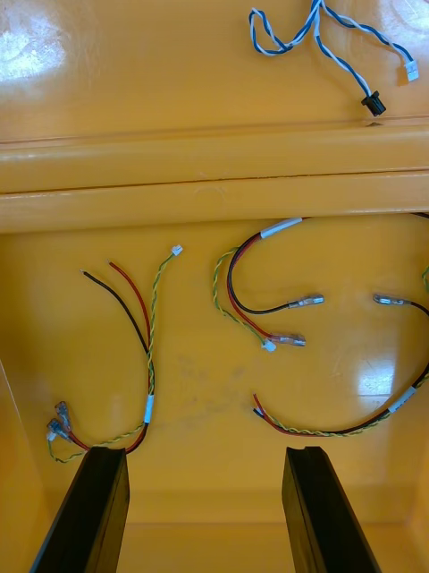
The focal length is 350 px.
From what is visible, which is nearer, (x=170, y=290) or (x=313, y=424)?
(x=170, y=290)

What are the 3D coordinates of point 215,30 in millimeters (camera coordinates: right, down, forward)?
(4, -120, 165)

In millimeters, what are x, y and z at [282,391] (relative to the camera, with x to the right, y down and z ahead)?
(52, 72, 240)

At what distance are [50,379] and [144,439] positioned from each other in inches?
3.20

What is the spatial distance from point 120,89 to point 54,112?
0.036 meters

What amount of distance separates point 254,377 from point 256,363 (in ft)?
0.035

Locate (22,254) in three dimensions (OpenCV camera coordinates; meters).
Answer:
(-0.110, -0.019, 0.210)

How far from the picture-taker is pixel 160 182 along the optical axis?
13.0cm

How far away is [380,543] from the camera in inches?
11.03

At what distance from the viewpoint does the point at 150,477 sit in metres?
0.277

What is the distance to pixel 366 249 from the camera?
0.202 metres

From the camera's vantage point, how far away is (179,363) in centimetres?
23.5

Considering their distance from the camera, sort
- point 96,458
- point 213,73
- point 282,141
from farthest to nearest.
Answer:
point 213,73 > point 282,141 > point 96,458

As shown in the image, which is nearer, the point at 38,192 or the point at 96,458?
the point at 96,458

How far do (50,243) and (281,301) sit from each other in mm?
142

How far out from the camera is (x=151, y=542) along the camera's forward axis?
0.289 m

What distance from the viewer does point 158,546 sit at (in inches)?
11.25

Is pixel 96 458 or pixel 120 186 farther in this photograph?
pixel 120 186

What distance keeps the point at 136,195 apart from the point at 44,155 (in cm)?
3.6

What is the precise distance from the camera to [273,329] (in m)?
0.223

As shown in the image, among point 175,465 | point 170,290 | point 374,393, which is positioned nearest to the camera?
point 170,290

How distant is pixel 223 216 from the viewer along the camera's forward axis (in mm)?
134

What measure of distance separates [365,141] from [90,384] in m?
0.218
